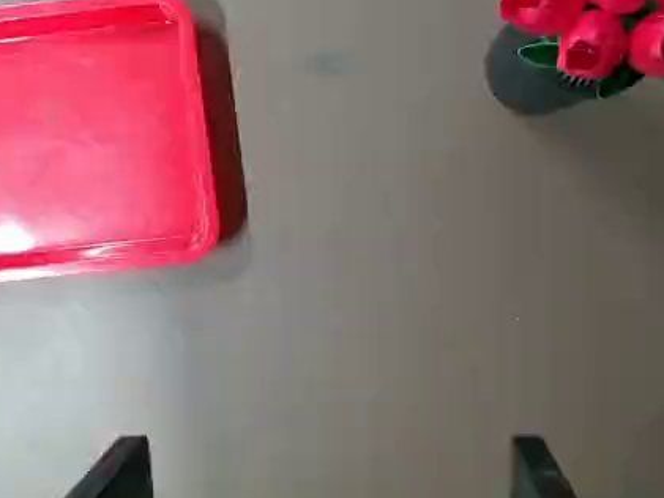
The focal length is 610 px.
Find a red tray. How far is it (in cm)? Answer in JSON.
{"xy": [40, 142], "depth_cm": 61.8}
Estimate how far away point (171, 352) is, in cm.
64.4
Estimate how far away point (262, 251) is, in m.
0.63
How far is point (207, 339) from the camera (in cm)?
64.2
